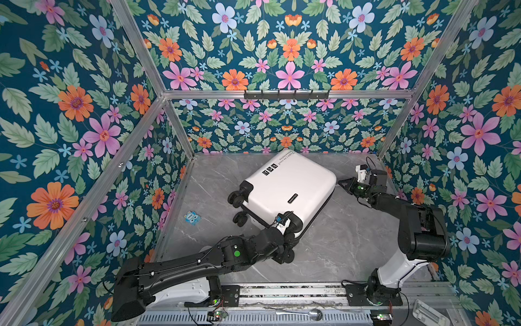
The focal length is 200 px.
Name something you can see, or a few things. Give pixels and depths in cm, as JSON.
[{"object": "black hook rail", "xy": [257, 94], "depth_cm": 92.9}, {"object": "metal spoon", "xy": [316, 314], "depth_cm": 68.7}]
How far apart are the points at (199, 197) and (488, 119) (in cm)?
118.1
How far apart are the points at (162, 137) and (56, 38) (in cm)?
49.5
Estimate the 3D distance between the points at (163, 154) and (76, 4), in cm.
58.0
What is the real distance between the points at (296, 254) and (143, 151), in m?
0.791
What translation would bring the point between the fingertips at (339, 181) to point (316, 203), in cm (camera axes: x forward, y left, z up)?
-17.2, 14.6, -7.6
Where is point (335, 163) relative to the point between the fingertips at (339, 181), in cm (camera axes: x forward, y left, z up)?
22.5, -4.9, 9.8
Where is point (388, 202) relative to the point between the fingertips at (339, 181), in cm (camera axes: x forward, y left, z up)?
-30.6, -6.6, -5.3
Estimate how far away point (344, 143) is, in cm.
120.5
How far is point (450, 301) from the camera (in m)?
0.739
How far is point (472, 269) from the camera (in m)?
0.694
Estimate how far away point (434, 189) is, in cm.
85.7
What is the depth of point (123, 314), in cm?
41.6
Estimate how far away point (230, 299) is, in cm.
74.2
